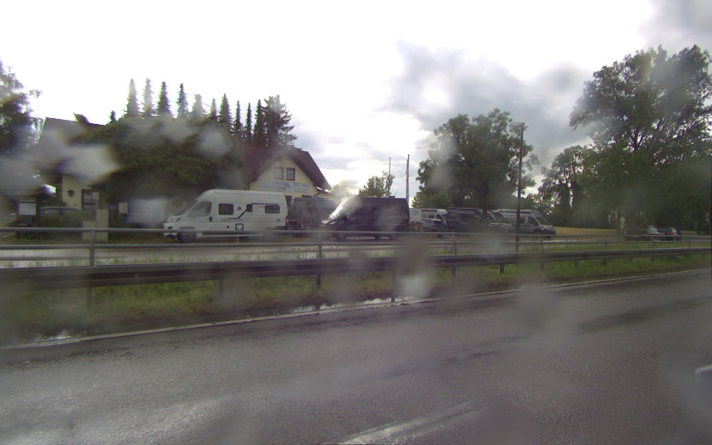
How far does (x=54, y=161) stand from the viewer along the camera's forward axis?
2447 centimetres

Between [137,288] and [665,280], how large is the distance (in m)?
13.7

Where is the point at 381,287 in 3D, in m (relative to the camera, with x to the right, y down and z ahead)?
(0.50, 1.30, 7.98)

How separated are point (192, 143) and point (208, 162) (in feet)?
4.41

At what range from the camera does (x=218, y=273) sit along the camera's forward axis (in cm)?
648

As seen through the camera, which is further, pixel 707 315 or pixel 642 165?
pixel 642 165

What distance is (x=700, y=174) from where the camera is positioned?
63.6m

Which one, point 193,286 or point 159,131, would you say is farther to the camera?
point 159,131

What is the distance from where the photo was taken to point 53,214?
16.5 m

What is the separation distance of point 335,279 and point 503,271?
16.4 ft

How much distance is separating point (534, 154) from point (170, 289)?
93.1ft

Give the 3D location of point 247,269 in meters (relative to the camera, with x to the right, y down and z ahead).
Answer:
(-2.05, 0.78, 6.70)

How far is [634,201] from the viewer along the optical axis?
4844 cm

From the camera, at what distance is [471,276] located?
32.3ft

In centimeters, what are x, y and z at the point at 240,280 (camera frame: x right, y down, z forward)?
(-256, 114, 790)

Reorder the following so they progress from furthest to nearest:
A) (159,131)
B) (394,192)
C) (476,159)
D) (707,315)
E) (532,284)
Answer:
(394,192) > (476,159) > (159,131) > (532,284) > (707,315)

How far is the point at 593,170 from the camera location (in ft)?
166

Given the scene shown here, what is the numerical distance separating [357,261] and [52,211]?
654 inches

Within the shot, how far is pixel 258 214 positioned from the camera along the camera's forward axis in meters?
19.1

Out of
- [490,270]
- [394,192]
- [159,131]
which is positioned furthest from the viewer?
[394,192]

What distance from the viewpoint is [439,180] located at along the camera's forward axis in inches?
1156

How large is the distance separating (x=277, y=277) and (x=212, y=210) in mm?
11057

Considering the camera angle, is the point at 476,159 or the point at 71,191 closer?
the point at 71,191
